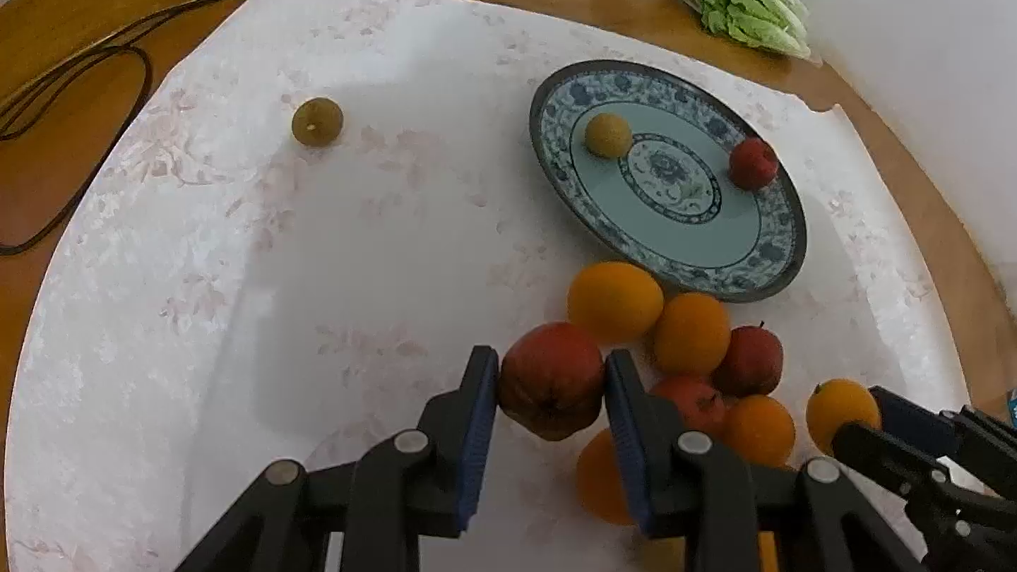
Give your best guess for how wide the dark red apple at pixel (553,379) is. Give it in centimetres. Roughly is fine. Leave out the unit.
3
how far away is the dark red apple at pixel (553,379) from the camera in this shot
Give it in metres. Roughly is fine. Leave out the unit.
0.10
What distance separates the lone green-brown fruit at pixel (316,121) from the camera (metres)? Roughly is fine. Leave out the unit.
0.17
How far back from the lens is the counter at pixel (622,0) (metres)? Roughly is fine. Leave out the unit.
0.40
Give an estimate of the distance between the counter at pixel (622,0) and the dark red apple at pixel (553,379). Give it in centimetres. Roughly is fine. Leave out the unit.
43
